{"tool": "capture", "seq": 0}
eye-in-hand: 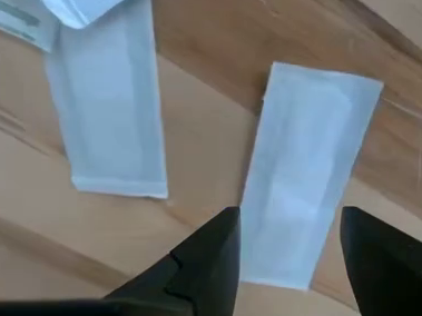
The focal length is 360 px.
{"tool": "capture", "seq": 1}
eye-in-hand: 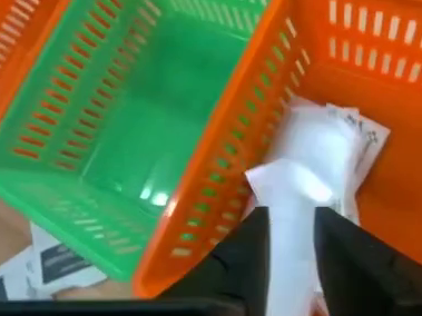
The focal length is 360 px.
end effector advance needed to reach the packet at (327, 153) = 5.7 cm.
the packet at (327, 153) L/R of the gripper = Right.
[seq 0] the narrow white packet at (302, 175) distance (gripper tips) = 3.4 cm.
